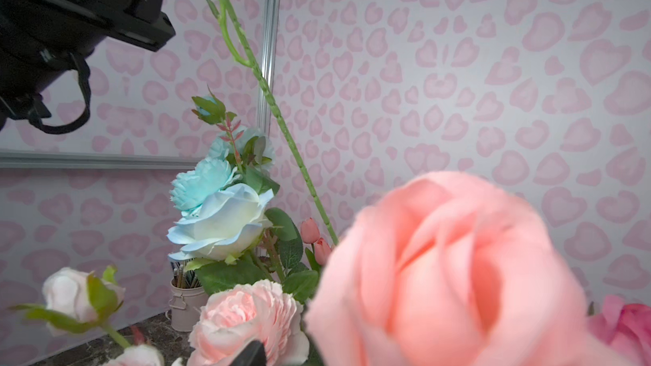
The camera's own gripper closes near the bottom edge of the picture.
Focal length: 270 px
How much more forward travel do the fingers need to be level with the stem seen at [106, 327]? 35 mm.
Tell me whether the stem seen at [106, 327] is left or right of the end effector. Left.
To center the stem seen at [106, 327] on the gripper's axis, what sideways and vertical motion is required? 134 mm left and 31 mm down.
